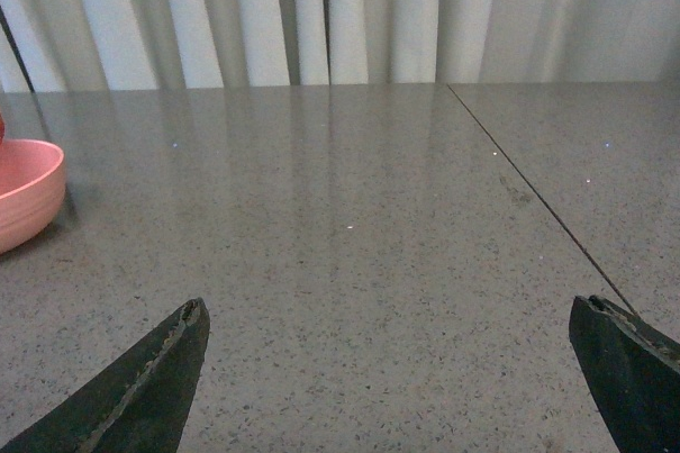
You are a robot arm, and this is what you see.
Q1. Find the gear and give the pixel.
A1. I can't answer that: there isn't a gear in the photo.

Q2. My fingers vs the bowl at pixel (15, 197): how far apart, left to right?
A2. Maybe 22.3 cm left.

